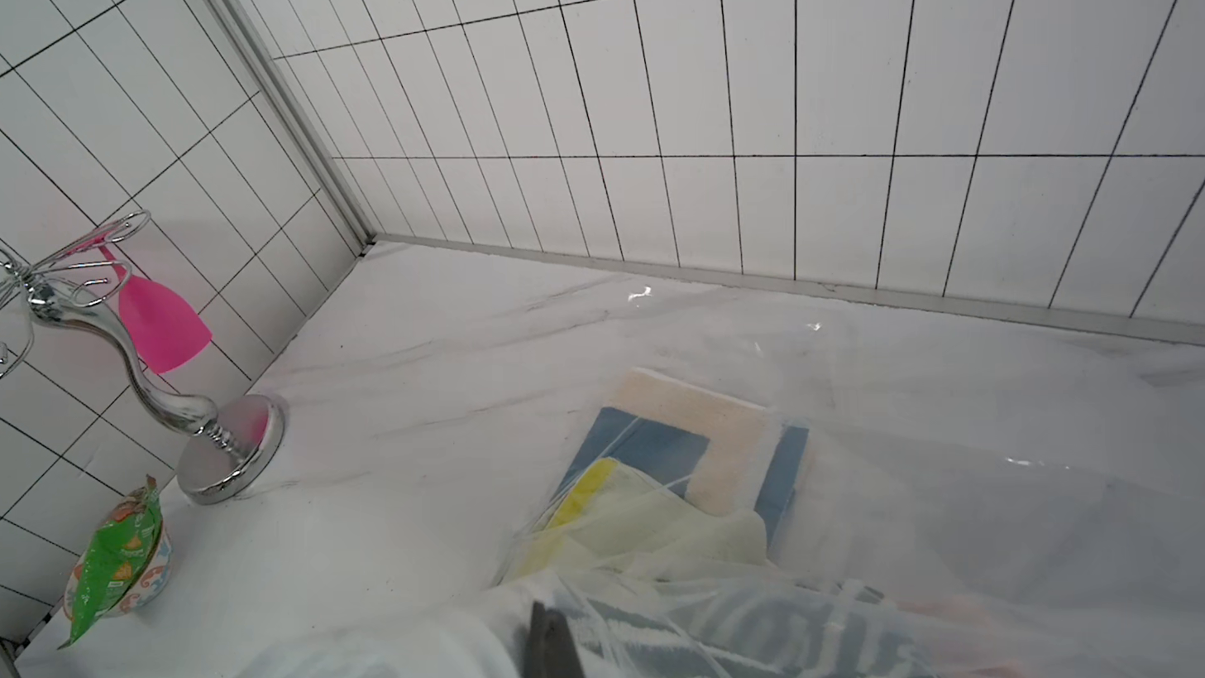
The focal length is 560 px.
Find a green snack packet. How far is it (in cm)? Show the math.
Pixel: (112, 564)
Opposite edges: (87, 547), (136, 584)
Size in the image = sqrt((136 - 87)**2 + (584 - 547)**2) = 61 px
Real size ~ 5.8 cm
Distance = focal length * real size / size in the image = 560 * 5.8 / 61 = 53.2 cm
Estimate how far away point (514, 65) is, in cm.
61.2
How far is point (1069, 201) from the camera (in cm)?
42.8
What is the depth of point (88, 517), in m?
0.74
